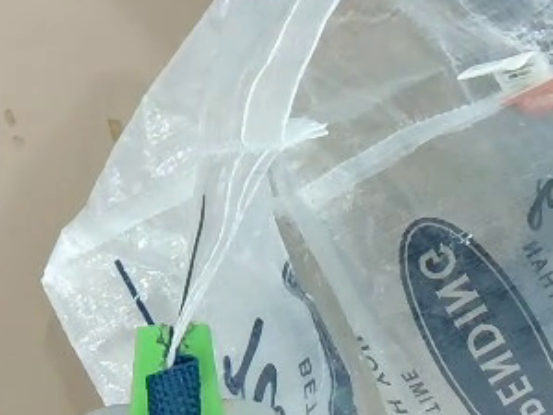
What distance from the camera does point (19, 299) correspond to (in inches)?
13.15

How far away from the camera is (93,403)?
0.338 meters

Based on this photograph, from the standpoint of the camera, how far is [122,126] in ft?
1.212

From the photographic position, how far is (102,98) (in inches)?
14.49

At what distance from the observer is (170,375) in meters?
0.119

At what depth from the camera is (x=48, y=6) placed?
1.200 feet

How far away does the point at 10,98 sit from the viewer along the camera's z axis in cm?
35.0

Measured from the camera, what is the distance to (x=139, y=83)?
377 mm

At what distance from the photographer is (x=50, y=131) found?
35.5 centimetres
